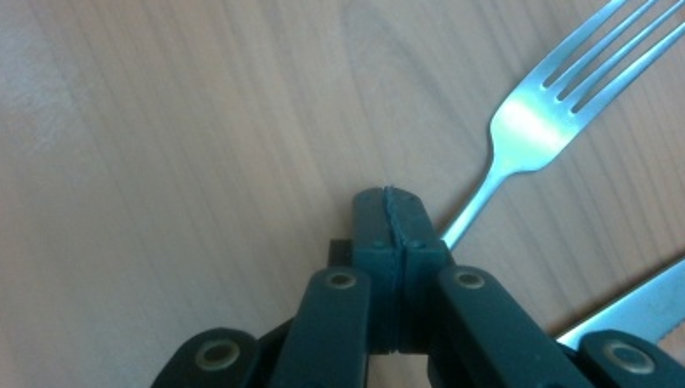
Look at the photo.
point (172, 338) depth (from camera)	10.9 cm
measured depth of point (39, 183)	10.5 cm
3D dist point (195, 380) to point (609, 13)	14.8 cm
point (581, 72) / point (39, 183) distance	16.3 cm
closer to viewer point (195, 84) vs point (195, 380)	Point (195, 380)
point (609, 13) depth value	11.7 cm
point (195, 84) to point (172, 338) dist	7.3 cm
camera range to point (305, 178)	11.0 cm
